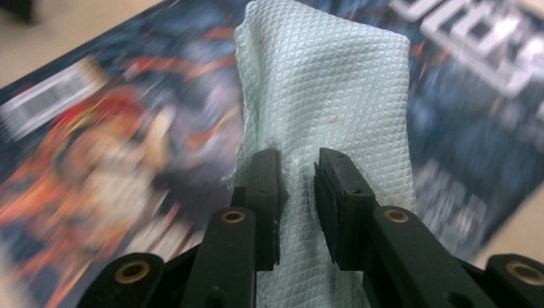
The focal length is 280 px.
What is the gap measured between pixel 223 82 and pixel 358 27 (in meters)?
0.062

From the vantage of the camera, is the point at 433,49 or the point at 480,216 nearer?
the point at 480,216

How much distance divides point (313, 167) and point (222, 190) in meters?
0.041

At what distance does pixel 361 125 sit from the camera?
0.097 m

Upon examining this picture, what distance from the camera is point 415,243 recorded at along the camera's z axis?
0.190ft

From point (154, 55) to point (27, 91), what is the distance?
0.057 metres

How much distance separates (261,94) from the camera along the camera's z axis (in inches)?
3.87

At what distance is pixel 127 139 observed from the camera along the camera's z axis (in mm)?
118

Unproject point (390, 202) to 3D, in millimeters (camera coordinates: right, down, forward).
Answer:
(40, 16, 93)

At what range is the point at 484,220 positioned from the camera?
114 millimetres

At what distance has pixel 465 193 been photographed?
0.117m

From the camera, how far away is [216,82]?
129 millimetres

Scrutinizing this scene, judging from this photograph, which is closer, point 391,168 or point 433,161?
point 391,168

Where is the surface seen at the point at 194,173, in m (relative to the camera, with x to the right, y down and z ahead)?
(-0.032, 0.008, 0.115)

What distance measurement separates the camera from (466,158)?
0.399 ft

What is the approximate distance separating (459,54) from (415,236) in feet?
0.402

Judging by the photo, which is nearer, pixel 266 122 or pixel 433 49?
pixel 266 122

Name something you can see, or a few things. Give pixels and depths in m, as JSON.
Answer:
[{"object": "pale wipe cloth", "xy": [327, 90], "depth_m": 0.097}]
